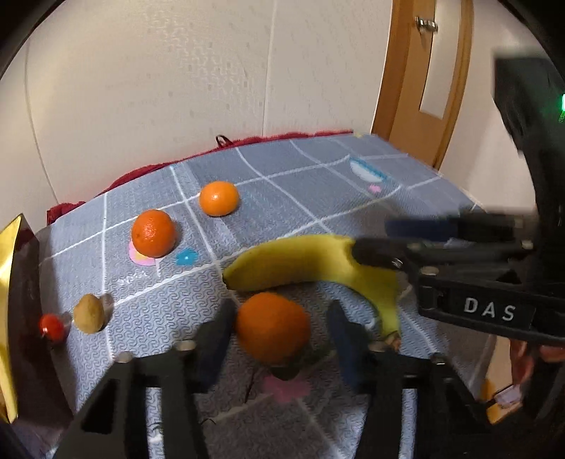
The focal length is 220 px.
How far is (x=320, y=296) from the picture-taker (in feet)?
0.514

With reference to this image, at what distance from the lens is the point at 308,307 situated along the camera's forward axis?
14.9 cm

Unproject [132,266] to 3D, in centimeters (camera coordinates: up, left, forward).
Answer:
(-1.7, 13.0, 15.9)

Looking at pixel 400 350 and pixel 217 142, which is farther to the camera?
pixel 217 142

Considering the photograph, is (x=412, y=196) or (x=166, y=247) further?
(x=412, y=196)

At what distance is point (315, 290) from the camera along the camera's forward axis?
16.0 centimetres

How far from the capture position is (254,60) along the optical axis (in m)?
0.260

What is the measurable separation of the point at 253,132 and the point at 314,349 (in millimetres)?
369

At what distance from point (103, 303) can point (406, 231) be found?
9.76 inches

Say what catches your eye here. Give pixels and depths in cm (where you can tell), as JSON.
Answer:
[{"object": "bench", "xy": [317, 198], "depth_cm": 24.9}, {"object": "small brownish fruit", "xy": [89, 313]}, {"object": "banana", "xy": [310, 263], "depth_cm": 15.1}]

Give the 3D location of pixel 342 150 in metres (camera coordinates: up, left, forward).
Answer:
(0.184, -0.118, 0.374)

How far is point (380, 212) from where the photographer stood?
0.799ft

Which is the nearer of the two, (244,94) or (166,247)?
(166,247)

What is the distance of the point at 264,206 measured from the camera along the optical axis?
23.0 cm

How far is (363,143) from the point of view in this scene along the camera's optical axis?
0.425 metres

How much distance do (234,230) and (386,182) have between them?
0.253 metres

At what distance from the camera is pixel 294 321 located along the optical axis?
4.34 inches

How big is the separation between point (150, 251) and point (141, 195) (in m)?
0.125
